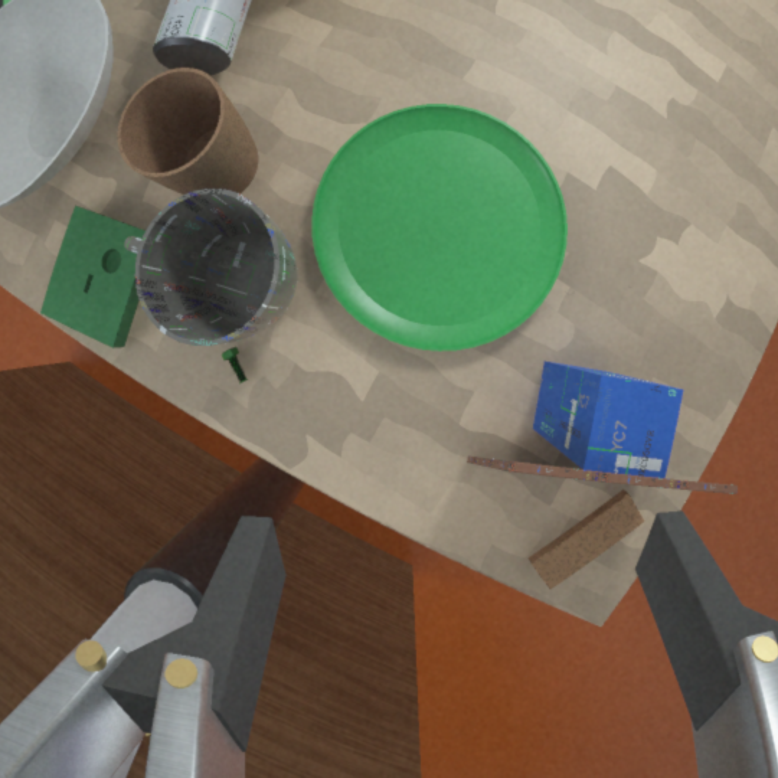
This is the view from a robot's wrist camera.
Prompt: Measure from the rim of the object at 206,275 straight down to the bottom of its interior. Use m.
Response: about 0.092 metres

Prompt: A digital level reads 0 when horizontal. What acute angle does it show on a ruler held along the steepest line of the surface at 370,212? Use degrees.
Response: about 0°

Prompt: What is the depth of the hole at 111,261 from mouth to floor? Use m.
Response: about 0.008 metres

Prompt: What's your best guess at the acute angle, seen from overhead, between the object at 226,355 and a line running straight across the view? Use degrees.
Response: about 63°

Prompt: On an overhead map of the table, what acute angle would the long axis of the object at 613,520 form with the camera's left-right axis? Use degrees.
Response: about 36°

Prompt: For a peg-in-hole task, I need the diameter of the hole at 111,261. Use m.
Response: about 0.020 metres

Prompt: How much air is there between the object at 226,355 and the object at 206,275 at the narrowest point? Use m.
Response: about 0.012 metres

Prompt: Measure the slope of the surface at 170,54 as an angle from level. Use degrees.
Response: about 90°

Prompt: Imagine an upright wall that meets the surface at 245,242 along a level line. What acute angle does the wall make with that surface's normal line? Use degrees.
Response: about 1°

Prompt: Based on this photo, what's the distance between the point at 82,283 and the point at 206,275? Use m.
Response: about 0.110 metres

